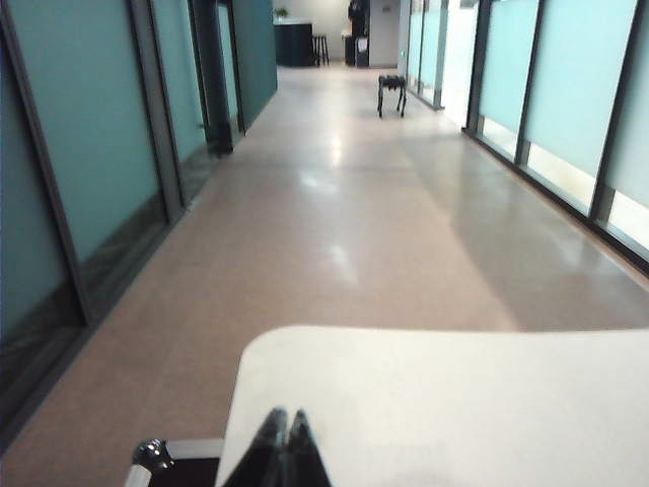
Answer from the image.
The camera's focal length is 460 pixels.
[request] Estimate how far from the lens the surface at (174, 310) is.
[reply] ~189cm.
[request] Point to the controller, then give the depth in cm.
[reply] Not in frame.
